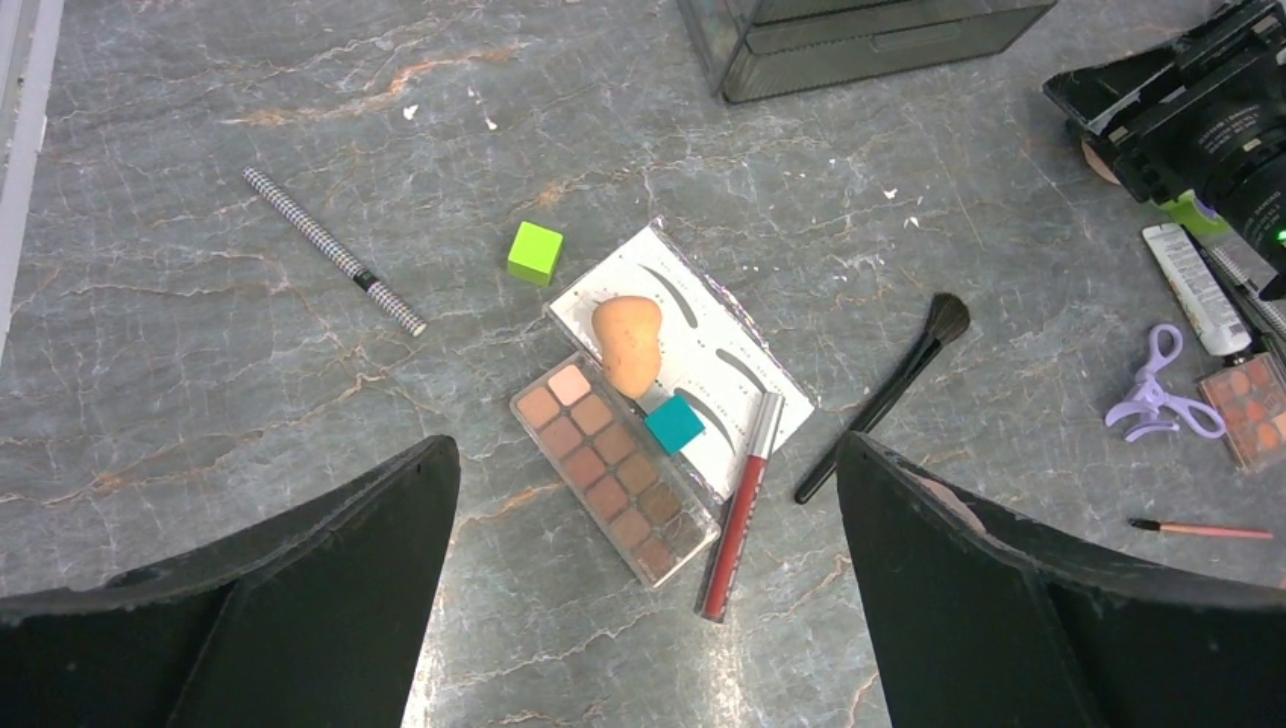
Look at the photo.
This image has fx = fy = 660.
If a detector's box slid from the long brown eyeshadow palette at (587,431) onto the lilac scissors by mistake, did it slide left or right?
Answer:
right
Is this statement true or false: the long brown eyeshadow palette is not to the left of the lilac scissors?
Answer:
false
